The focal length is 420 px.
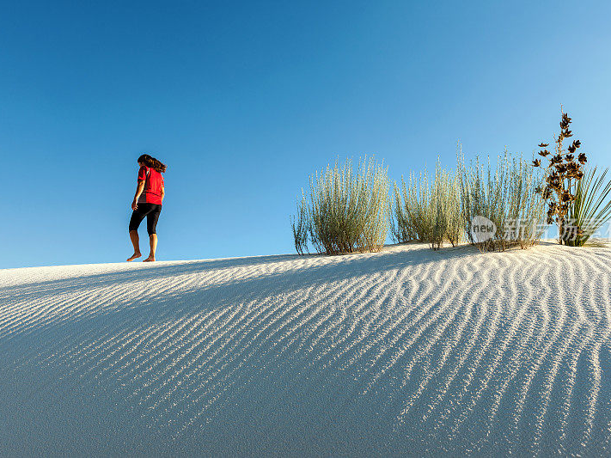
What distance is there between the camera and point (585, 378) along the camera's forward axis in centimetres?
208

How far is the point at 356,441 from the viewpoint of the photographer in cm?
193

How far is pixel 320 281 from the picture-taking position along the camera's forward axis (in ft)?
12.4

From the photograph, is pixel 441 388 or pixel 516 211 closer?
pixel 441 388

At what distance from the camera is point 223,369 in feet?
8.45

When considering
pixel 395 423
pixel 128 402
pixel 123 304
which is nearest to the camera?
pixel 395 423

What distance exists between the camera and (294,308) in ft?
10.5

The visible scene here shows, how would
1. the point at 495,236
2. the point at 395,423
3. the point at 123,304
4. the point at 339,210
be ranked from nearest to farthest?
1. the point at 395,423
2. the point at 123,304
3. the point at 495,236
4. the point at 339,210

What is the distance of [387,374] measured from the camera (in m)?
2.30

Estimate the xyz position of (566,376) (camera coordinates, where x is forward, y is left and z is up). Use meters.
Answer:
(2.11, -1.34, -0.76)

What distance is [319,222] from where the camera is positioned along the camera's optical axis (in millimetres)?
6493

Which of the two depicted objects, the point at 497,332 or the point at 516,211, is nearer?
the point at 497,332

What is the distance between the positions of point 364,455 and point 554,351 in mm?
1261

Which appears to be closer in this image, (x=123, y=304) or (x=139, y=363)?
(x=139, y=363)

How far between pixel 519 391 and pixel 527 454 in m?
0.36

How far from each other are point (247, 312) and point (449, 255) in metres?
2.42

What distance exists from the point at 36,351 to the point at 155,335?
936 mm

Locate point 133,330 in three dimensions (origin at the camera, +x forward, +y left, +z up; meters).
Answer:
(3.25, 1.31, -0.78)

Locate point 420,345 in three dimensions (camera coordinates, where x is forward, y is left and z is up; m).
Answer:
(2.51, -0.70, -0.70)

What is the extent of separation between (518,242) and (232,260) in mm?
3789

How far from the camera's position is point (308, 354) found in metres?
2.56

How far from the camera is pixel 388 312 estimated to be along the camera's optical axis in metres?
2.98

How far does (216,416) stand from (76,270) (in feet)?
15.8
